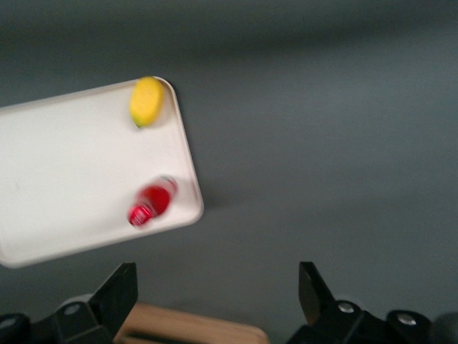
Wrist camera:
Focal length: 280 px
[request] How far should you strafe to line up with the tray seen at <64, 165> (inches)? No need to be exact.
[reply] left by 11 in
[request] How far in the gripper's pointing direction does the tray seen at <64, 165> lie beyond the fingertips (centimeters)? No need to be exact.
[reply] approx. 33 cm
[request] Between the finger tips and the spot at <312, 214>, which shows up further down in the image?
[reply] the finger tips
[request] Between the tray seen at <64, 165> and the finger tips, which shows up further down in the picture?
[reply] the finger tips
